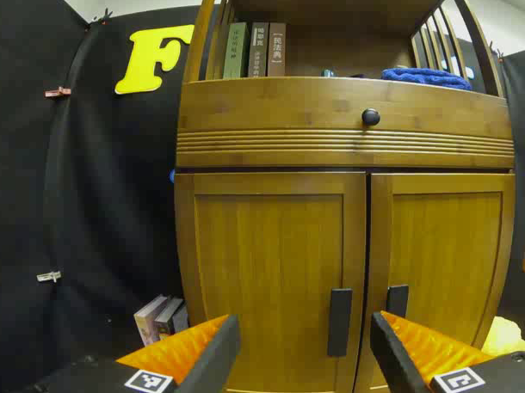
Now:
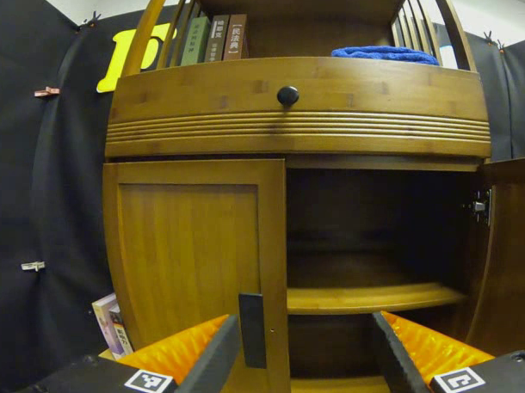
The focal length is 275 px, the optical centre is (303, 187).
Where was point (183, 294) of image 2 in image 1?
[265, 297]
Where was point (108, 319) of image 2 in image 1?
[151, 329]
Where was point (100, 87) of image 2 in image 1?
[119, 88]
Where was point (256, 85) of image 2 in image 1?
[336, 104]
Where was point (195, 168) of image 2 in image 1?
[283, 180]
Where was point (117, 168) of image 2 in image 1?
[193, 179]
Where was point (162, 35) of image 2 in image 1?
[186, 37]
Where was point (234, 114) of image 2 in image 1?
[319, 131]
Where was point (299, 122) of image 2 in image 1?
[377, 140]
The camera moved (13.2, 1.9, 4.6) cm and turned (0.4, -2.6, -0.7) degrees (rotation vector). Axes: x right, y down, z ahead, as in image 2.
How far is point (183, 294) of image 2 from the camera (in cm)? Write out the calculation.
In image 1: (265, 297)
Lens distortion: too large to triangulate
Estimated depth: about 35.0 cm
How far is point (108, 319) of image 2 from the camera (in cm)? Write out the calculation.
In image 1: (151, 329)
Lens distortion: too large to triangulate
Estimated depth: about 47.8 cm
